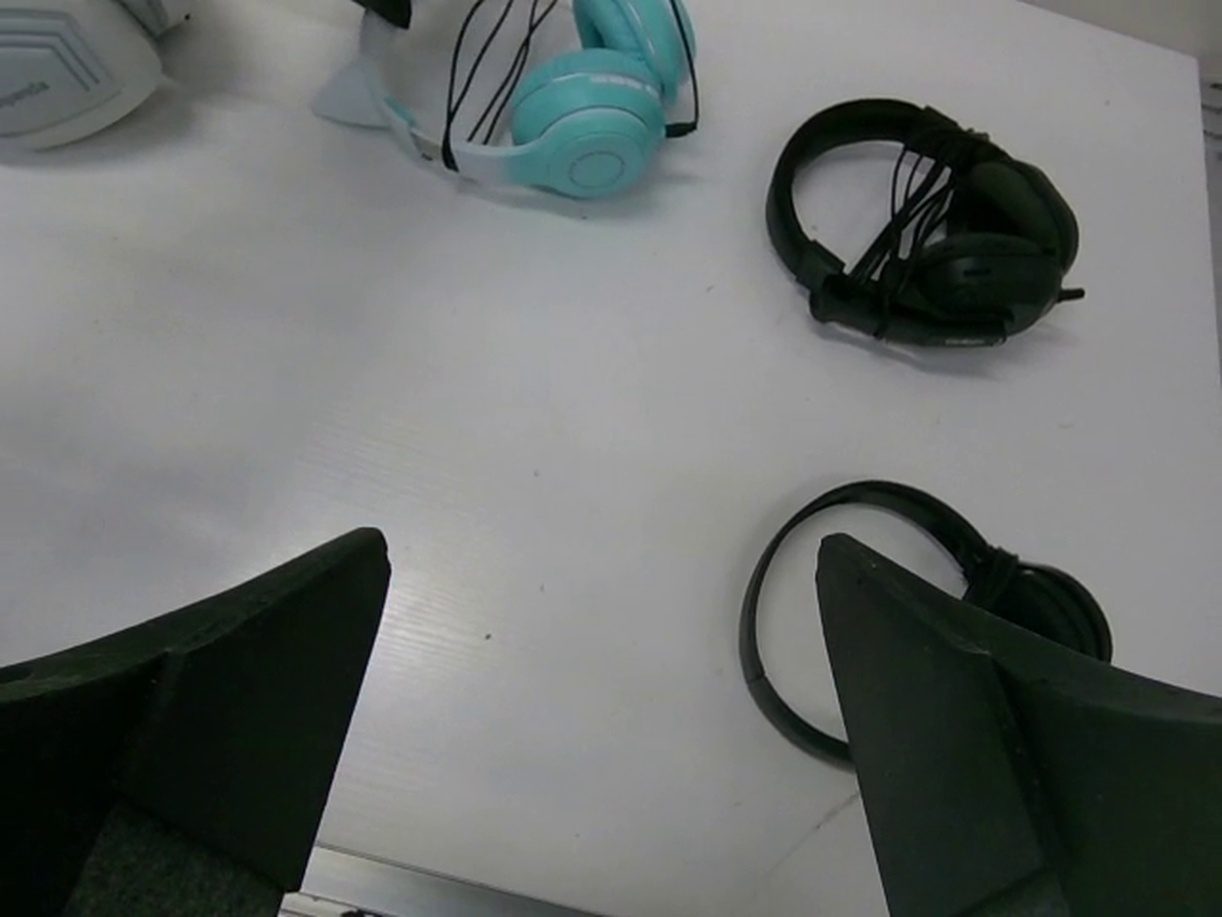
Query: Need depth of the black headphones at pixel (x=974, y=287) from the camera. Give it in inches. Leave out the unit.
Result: 16.5
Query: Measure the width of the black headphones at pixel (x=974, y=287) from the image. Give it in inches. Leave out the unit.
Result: 6.9
